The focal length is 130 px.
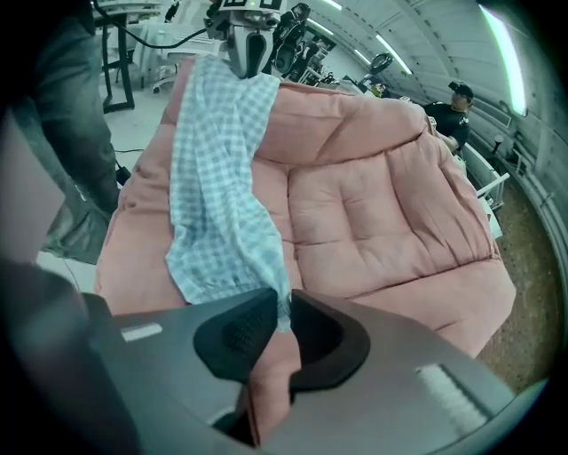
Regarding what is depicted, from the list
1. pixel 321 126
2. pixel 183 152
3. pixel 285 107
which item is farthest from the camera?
pixel 321 126

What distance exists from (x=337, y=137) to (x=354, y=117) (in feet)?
0.24

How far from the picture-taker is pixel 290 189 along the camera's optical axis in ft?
1.24

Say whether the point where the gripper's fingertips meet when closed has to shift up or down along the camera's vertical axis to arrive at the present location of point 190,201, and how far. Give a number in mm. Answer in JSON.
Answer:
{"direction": "up", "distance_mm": 90}

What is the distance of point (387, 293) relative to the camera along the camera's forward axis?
0.20 m

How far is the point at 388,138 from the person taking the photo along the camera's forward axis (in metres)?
0.30

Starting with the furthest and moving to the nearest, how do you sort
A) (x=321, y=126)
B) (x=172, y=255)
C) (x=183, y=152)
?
(x=321, y=126)
(x=183, y=152)
(x=172, y=255)

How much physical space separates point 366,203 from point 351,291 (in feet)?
0.72

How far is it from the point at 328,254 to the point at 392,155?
0.34 m

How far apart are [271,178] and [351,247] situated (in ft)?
0.88

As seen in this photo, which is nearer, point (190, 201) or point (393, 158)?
point (190, 201)

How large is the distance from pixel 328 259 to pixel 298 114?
0.34 m

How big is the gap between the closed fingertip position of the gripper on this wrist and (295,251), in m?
0.23

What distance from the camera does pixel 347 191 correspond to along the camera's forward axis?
1.121ft

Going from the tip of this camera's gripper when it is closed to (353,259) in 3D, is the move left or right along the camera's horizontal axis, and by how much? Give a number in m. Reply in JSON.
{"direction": "right", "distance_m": 0.152}

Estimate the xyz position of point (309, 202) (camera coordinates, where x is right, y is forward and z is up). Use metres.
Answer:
(0.059, 0.354, 0.054)

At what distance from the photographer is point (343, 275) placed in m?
0.26

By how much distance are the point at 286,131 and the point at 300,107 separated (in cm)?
7.1

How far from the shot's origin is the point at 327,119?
286mm

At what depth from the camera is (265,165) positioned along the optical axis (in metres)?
0.34

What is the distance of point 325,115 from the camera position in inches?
10.98

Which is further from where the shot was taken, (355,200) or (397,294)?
(355,200)

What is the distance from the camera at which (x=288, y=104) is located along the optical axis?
249 mm

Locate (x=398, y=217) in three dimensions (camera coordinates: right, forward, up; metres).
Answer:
(0.282, 0.283, 0.013)

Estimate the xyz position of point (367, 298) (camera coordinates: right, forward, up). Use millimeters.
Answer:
(157, 217, -148)

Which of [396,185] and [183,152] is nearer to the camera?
[183,152]

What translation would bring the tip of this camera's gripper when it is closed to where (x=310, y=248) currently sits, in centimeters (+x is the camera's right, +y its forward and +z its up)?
(6.2, 20.7, -0.9)
